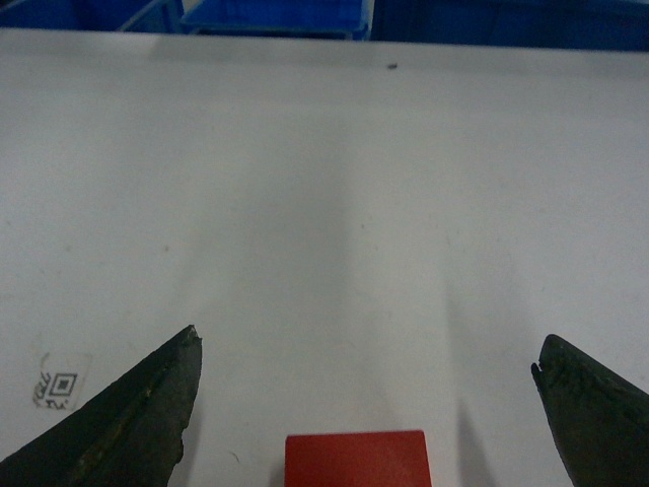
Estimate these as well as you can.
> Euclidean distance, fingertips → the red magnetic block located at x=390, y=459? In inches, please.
1.0 inches
